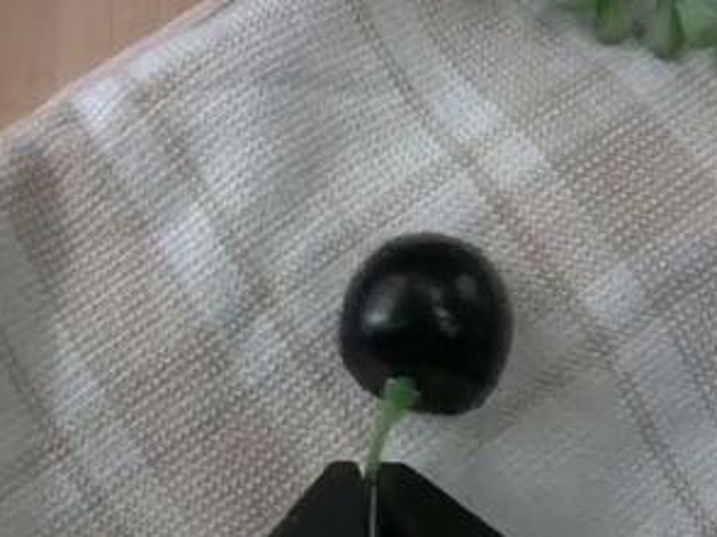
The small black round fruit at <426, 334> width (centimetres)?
Roughly 2.3 cm

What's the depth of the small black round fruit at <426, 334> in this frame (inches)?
Roughly 4.1 in

